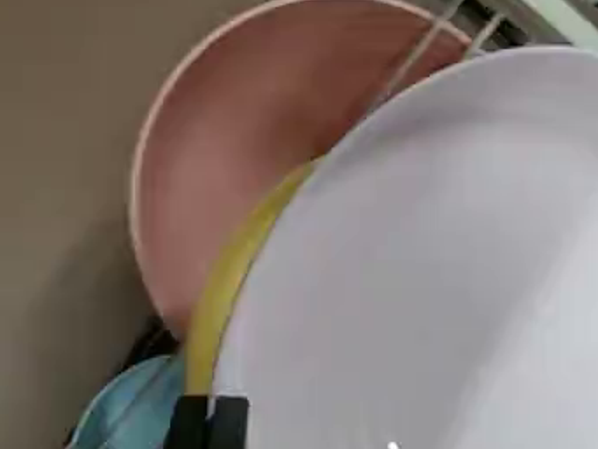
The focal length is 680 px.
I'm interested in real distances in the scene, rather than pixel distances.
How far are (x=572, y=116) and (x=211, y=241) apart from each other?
0.26 metres

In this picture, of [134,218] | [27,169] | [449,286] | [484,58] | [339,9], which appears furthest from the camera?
[27,169]

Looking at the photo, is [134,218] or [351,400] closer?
[351,400]

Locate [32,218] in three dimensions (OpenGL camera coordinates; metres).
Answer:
(-0.165, 0.004, -0.410)

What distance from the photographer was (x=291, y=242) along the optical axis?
0.16 m

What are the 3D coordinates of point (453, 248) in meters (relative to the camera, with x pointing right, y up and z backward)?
(0.039, -0.006, -0.177)

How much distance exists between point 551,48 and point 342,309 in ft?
0.26

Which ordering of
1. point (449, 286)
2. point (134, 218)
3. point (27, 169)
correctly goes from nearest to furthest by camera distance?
1. point (449, 286)
2. point (134, 218)
3. point (27, 169)

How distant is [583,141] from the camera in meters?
0.18

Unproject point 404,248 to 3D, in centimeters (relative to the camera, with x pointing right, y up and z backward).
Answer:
(2.6, -0.6, -17.2)

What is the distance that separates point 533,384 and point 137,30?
0.34 m

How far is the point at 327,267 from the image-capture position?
0.16 meters

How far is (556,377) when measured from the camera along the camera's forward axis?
0.19 meters

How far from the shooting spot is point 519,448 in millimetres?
194

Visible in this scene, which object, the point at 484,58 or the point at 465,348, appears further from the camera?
the point at 465,348

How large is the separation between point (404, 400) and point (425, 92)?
79 mm

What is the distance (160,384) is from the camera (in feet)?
1.13

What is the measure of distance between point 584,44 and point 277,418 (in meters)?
0.21

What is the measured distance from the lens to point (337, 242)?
6.44 inches

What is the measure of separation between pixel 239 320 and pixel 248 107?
260mm

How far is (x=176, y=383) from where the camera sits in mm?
345

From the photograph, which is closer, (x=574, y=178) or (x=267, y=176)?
(x=574, y=178)

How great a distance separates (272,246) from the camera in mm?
156
